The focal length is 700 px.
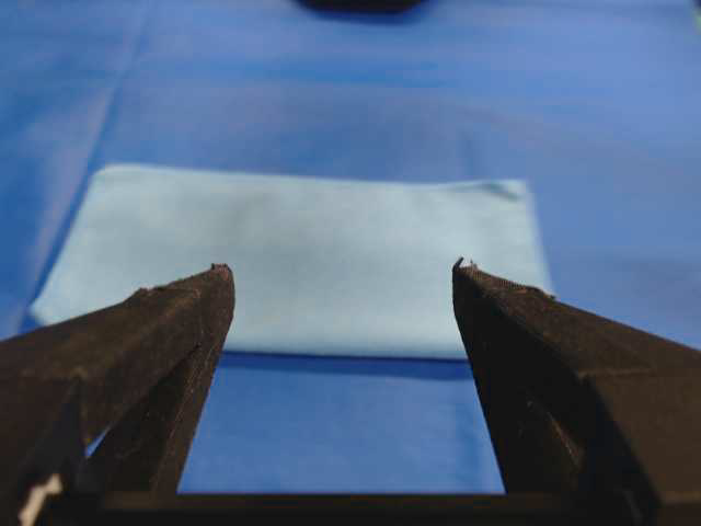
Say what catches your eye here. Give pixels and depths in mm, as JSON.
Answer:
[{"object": "towel", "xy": [308, 258], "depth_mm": 415}]

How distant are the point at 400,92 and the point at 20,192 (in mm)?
285

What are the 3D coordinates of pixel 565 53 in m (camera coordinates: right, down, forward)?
(0.195, -0.176, 0.594)

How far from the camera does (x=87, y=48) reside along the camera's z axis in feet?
1.875

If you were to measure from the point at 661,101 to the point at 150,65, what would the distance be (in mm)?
407

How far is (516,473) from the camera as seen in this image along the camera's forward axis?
0.123m

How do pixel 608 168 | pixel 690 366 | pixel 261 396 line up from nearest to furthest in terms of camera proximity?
pixel 690 366, pixel 261 396, pixel 608 168

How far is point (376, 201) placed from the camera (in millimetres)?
455

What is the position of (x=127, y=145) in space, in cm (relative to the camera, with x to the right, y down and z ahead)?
(-14.7, -7.9, 48.7)

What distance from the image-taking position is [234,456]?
1.082ft

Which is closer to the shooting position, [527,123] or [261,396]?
[261,396]

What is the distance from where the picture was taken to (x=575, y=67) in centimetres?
57.9

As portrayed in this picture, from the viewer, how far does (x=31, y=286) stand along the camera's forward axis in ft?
1.298

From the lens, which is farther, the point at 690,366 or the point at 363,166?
the point at 363,166

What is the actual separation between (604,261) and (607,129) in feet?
0.455

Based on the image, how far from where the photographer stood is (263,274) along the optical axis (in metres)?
0.404

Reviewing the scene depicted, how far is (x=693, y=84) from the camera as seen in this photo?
56.6 centimetres

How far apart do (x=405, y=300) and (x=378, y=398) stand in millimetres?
64
